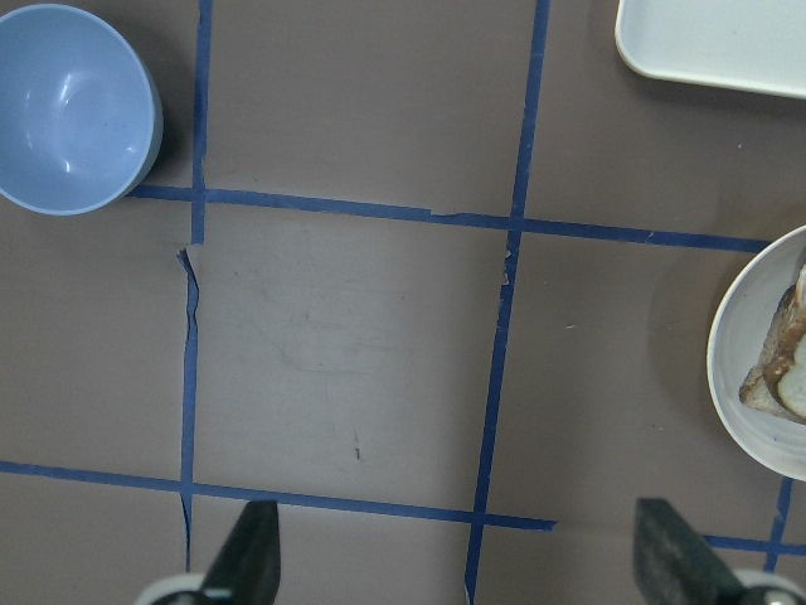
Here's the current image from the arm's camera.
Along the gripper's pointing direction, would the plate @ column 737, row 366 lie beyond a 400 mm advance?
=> no
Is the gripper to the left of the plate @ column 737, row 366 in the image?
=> yes
